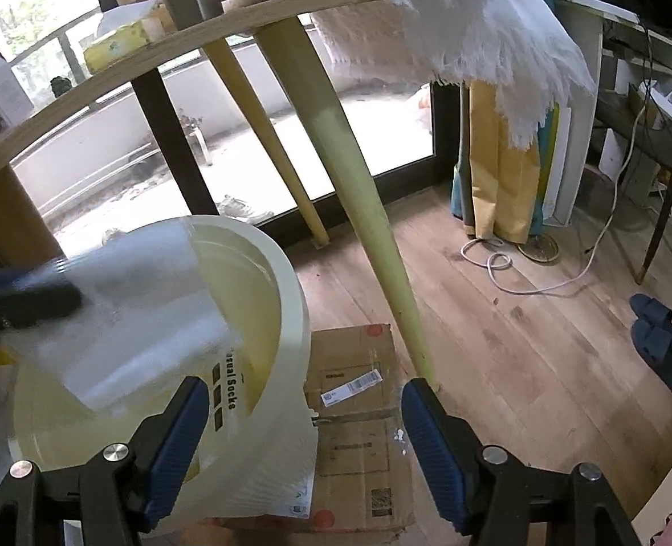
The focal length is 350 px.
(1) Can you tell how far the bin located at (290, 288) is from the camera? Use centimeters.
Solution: 18.6 cm
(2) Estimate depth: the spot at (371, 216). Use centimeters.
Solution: 39.7 cm
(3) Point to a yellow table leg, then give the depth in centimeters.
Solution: (365, 214), 39.4 cm
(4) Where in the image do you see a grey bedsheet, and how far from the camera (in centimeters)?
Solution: no grey bedsheet in this image
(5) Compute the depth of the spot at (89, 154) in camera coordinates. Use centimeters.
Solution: 163.6 cm
